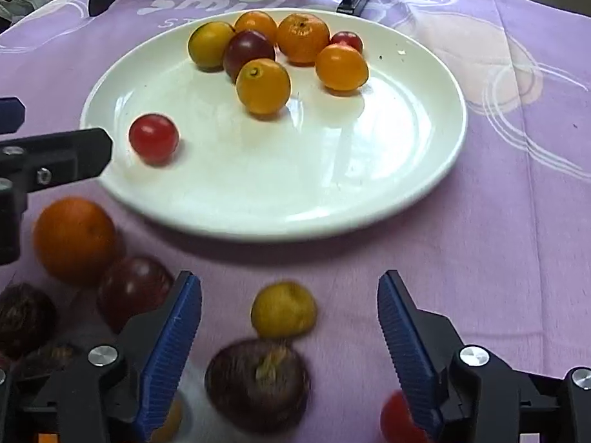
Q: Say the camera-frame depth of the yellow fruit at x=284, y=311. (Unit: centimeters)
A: 15.8 cm
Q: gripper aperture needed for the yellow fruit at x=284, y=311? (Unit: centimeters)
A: 2.9 cm
